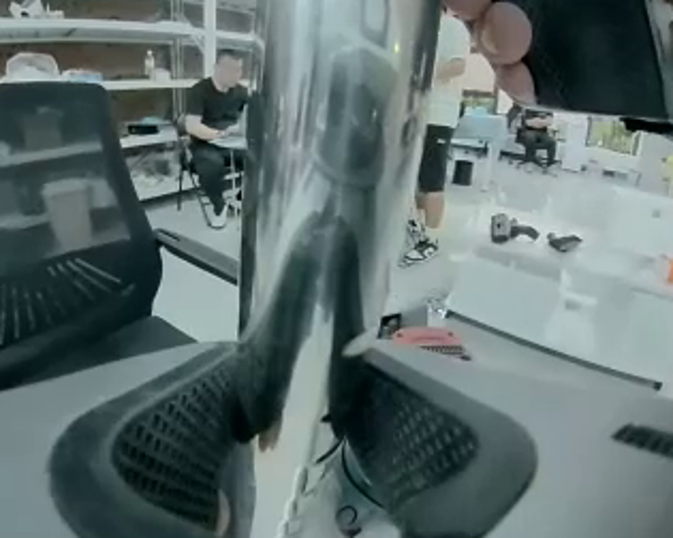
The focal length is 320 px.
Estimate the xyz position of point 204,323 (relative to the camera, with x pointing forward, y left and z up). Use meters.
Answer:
(1.417, 0.587, -0.265)

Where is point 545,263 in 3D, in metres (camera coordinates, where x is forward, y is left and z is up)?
(1.223, -0.830, -0.012)

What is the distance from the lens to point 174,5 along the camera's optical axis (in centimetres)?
213.2

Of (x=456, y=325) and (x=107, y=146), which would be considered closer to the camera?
(x=107, y=146)

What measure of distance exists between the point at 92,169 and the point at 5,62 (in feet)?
8.046

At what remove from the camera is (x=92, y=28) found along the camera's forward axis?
137.3 centimetres

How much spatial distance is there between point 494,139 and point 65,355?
13.067ft

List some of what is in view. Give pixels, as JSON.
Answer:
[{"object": "metal wand", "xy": [330, 69]}]

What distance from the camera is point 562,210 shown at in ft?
10.034

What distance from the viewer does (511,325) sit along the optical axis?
4.523 feet

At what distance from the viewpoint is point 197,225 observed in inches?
86.38

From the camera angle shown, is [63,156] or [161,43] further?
[161,43]

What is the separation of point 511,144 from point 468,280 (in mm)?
4299

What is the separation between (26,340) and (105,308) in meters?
0.166

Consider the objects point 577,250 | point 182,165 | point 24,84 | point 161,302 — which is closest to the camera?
point 24,84

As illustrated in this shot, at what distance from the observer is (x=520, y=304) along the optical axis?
134.7 cm

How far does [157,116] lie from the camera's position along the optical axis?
248.1 cm

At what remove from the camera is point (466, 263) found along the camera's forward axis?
58.44 inches
